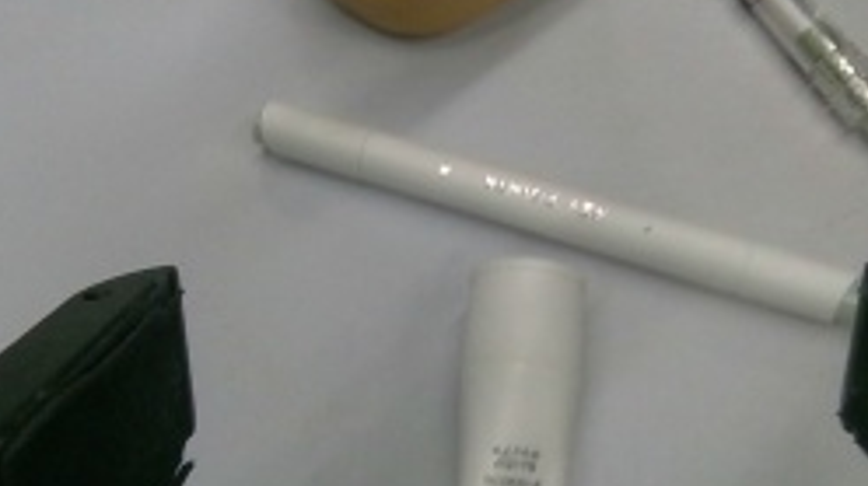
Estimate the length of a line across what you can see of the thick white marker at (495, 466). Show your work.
True size ≈ 1.9 cm
Endpoints: (459, 464), (563, 471)
Size in the image = sqrt((563 - 459)^2 + (471 - 464)^2) = 104 px
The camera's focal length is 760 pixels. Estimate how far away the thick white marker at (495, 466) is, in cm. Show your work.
Distance from the camera = focal length * true size / size in the image = 760 * 1.9 / 104 = 13.9 cm
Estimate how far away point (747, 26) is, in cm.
20.9
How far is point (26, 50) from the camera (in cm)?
20.3
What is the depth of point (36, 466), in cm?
6.4
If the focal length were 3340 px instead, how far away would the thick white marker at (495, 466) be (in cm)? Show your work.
Distance from the camera = focal length * true size / size in the image = 3340 * 1.9 / 104 = 61.0 cm
